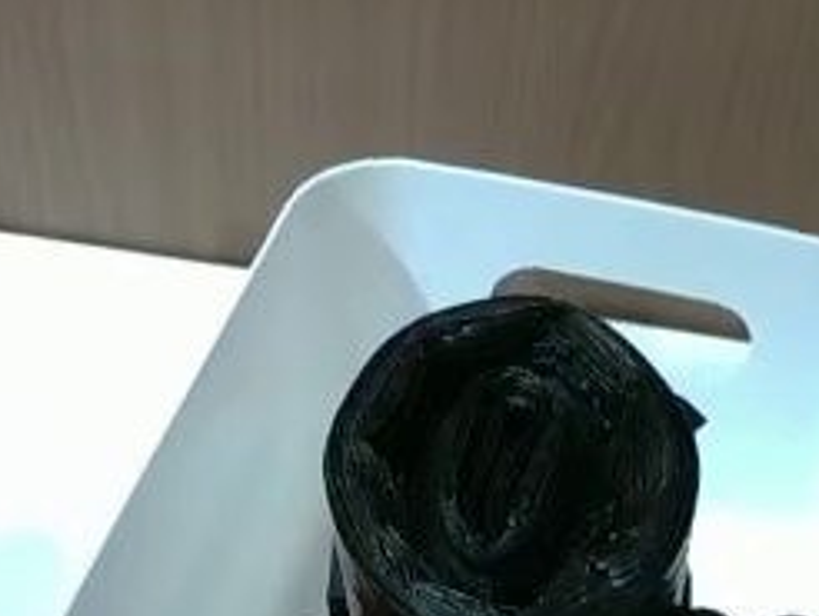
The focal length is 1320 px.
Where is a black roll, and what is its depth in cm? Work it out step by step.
Position in the image: (514, 474)
Endpoints: (340, 567), (688, 539)
Apparent size = √((688 - 340)² + (567 - 539)²) = 349 px
Actual size ≈ 3.3 cm
Depth = focal length × actual size / apparent size = 1320 × 3.3 / 349 = 12.5 cm
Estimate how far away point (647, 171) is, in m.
0.468
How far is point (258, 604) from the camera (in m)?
0.366
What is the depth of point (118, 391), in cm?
46.0
